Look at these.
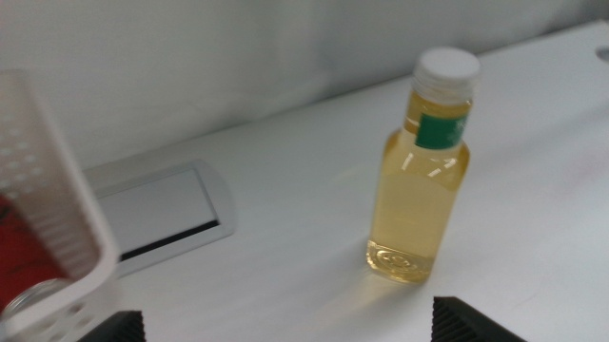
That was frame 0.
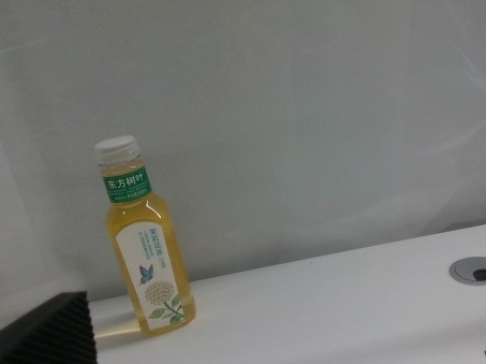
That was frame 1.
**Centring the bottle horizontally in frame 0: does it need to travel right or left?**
left

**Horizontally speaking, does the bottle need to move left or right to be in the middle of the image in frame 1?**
right

